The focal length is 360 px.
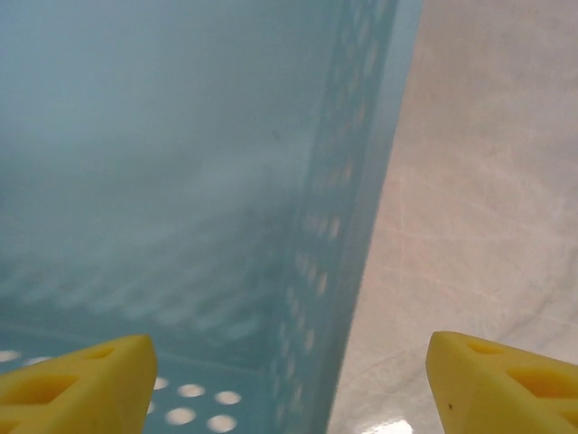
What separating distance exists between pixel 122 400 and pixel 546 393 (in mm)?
88

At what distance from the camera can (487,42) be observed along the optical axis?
0.533 feet

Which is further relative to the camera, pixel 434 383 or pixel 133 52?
pixel 133 52

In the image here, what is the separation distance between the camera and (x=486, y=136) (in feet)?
0.542

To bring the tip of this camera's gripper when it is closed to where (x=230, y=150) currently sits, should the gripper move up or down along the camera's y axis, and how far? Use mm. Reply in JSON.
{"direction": "up", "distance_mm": 66}

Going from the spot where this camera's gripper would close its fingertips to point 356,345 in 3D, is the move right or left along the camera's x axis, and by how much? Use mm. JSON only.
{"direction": "right", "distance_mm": 32}

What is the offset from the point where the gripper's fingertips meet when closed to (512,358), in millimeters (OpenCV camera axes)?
(46, -6, -19)

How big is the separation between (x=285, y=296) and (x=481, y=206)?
10.1 centimetres

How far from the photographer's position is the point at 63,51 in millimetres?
158

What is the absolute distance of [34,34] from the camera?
15.7 cm

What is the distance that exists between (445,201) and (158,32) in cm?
15.3

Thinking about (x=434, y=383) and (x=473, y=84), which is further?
(x=473, y=84)

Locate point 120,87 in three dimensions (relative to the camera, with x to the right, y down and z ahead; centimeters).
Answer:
(-7.4, -5.9, 15.9)

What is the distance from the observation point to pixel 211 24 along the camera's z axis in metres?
0.160

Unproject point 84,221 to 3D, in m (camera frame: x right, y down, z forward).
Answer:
(-0.091, 0.001, 0.159)

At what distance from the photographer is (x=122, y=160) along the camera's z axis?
15.9 cm

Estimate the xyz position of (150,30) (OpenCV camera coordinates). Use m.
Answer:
(-0.061, -0.085, 0.159)

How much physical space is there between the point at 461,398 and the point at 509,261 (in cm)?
11.4

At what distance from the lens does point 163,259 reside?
161 mm

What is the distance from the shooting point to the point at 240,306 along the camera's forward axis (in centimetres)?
16.3

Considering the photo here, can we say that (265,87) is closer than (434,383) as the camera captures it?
No

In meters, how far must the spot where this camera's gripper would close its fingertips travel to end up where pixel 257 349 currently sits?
0.076

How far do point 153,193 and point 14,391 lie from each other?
104mm

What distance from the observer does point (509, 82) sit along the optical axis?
6.46 inches

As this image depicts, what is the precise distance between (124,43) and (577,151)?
0.217 metres
